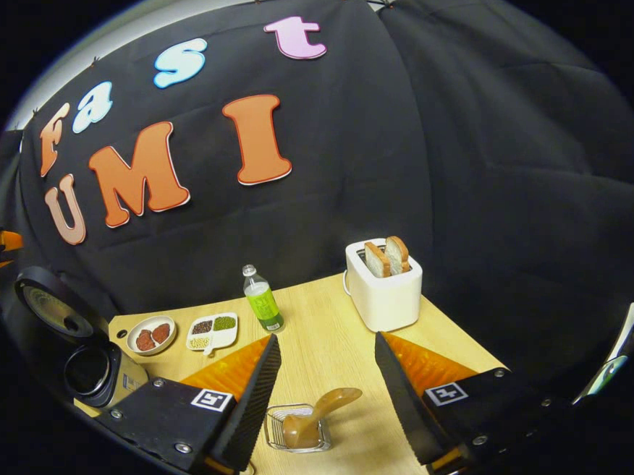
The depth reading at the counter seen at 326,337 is 49.2 centimeters.
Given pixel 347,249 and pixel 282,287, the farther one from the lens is pixel 282,287.
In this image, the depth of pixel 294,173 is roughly 65.0 centimeters.
